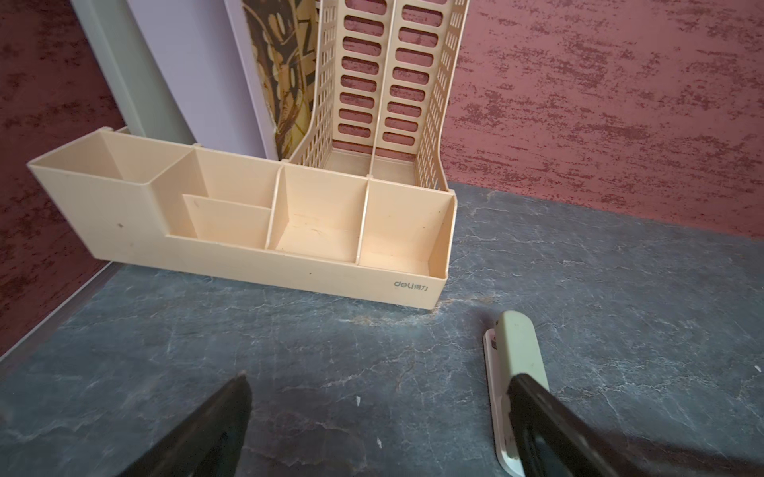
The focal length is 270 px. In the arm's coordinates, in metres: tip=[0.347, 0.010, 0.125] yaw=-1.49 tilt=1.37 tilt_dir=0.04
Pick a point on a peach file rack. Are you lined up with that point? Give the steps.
Peach file rack: pixel (315, 231)
Where the gripper would land, going straight down: below the picture
Offset right in the picture ≈ -0.054 m
Offset up in the picture ≈ 0.181 m
Picture right, in the arm's axes = (cos(yaw), sin(yaw)) = (cos(-1.49), sin(-1.49)) = (0.081, -0.997)
Picture up, in the arm's axes = (-sin(yaw), cos(yaw)) = (0.997, 0.081)
Move = offset right · picture right + offset up · picture up = -0.054 · (0.081, -0.997) + 0.181 · (0.997, 0.081) = (0.176, 0.068) m
Target = tip + move = (0.347, 0.010) + (0.176, 0.068) = (0.523, 0.078) m
Distance to move = √(0.176² + 0.068²) = 0.189 m
Lined up (within 0.02 m)? 0.189 ≥ 0.02, so no
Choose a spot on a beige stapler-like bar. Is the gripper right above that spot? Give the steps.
Beige stapler-like bar: pixel (516, 354)
Where the gripper would land, going straight down: below the picture
Offset right in the picture ≈ 0.119 m
Offset up in the picture ≈ 0.064 m
Picture right, in the arm's axes = (cos(yaw), sin(yaw)) = (cos(-1.49), sin(-1.49)) = (0.081, -0.997)
Picture up, in the arm's axes = (-sin(yaw), cos(yaw)) = (0.997, 0.081)
Move = offset right · picture right + offset up · picture up = 0.119 · (0.081, -0.997) + 0.064 · (0.997, 0.081) = (0.073, -0.113) m
Target = tip + move = (0.347, 0.010) + (0.073, -0.113) = (0.420, -0.103) m
Distance to move = √(0.073² + (-0.113)²) = 0.135 m
Lined up (within 0.02 m)? 0.135 ≥ 0.02, so no
